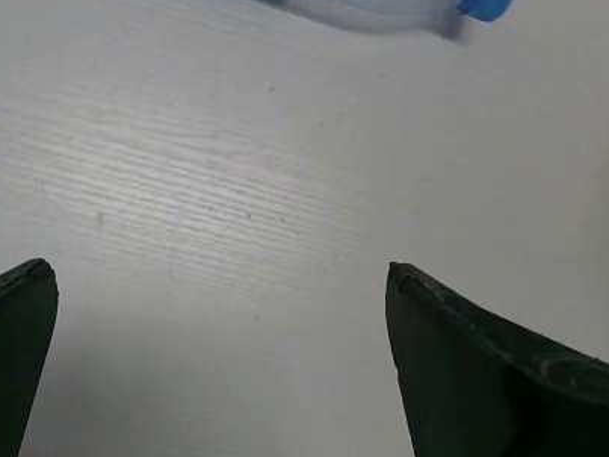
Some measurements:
- Out of the surface at <374, 344> and the surface at <26, 46>, which one is the farther away?
= surface at <374, 344>
- Please tell me whether the surface at <499, 250> or the surface at <61, 280> is farther from the camera.
= surface at <499, 250>
- I need the actual distance from the surface at <374, 344> to the surface at <460, 415>, not the on-screen one. Report lengths in meters.
= 0.243
